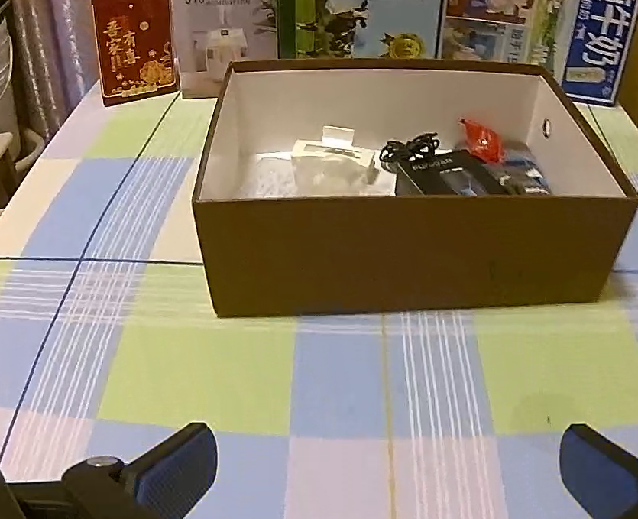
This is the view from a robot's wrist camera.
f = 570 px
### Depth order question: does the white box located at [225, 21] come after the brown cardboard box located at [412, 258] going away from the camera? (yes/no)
yes

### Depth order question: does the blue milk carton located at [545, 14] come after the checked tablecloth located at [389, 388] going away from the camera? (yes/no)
yes

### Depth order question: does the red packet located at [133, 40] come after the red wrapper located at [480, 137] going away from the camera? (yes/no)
yes

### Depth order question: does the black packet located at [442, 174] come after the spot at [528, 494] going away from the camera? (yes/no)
yes

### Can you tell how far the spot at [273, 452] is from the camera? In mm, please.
About 375mm from the camera.

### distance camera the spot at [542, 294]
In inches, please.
Around 18.1in.

